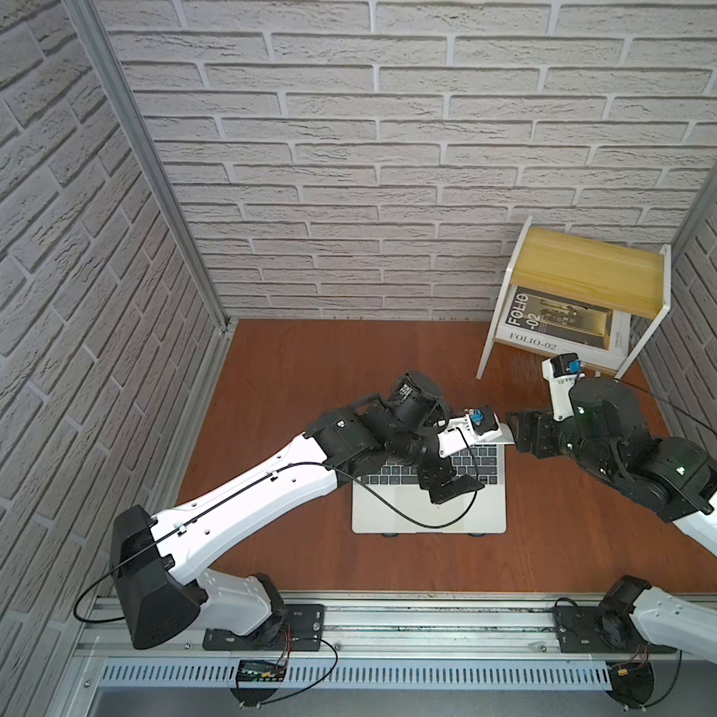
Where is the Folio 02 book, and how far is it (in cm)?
(536, 318), 96.2 cm
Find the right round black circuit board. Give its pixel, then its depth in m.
(631, 682), 0.722 m
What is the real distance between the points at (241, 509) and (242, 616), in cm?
26.3
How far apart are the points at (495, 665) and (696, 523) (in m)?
0.467
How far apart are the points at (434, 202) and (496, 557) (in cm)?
76.5
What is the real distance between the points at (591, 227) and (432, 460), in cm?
75.4
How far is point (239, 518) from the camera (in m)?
0.431
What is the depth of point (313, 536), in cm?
85.5
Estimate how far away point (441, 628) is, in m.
0.766
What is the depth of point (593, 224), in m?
1.032
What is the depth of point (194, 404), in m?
1.106
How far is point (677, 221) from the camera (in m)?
1.019
